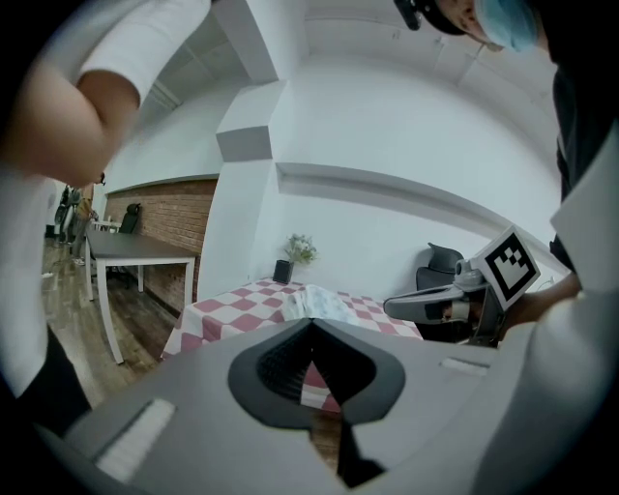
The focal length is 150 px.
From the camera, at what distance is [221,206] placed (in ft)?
2.838

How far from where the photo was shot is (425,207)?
0.816m

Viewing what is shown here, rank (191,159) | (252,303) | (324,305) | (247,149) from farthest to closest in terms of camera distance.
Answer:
1. (191,159)
2. (247,149)
3. (252,303)
4. (324,305)

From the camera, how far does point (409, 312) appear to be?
5.76 inches

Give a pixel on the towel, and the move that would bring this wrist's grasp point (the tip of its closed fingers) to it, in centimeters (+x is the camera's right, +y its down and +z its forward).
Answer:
(318, 302), offset (1.9, 9.2, 25.9)

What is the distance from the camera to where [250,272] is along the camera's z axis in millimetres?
813

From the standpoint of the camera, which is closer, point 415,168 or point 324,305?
point 324,305

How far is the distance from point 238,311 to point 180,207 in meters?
1.507

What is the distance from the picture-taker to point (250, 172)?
837mm

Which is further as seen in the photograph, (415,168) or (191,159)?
(191,159)

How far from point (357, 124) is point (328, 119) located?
197 mm

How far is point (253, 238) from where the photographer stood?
80.6cm

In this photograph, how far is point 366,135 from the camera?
74.8cm

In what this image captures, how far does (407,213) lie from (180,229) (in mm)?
1962

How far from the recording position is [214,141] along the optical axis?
1011mm

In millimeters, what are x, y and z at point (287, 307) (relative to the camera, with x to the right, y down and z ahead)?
(-55, 163, 370)

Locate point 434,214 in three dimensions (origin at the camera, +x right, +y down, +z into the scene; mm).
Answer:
(860, -223, 801)

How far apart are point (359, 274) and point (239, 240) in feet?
2.492
